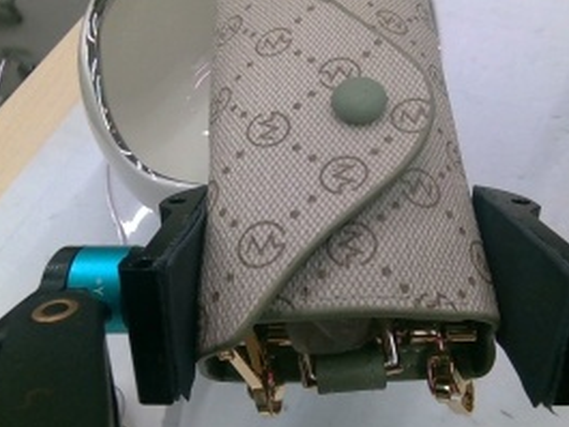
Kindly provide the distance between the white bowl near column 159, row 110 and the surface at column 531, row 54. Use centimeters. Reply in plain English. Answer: I get 20 cm.
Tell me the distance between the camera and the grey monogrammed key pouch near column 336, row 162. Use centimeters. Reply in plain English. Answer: I'd estimate 8 cm.
